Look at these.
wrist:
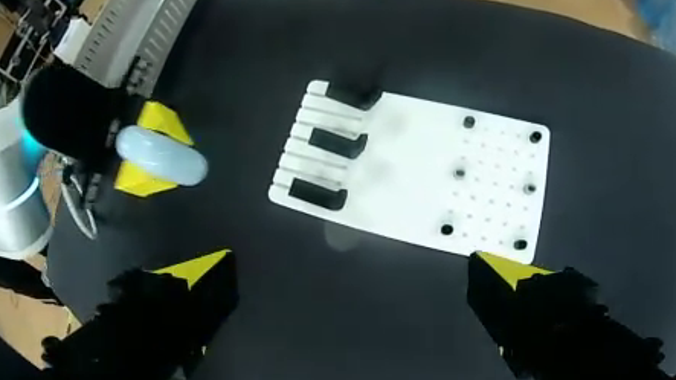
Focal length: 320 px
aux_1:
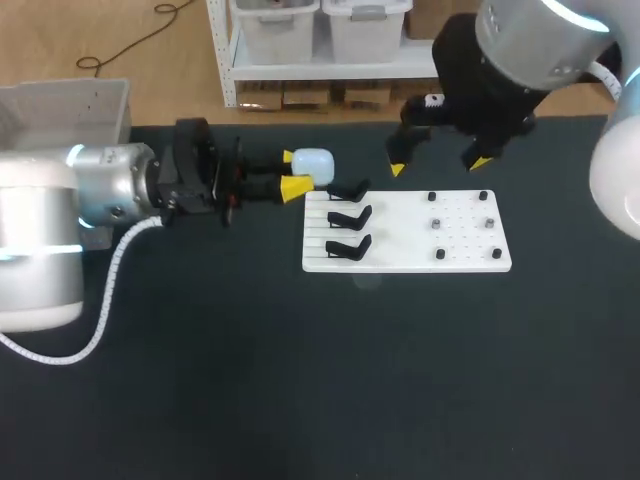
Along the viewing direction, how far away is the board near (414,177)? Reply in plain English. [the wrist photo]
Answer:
Measured from the camera, the board near (414,177) is 33.7 cm away.
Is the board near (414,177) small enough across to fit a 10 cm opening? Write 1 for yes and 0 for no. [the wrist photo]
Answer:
0
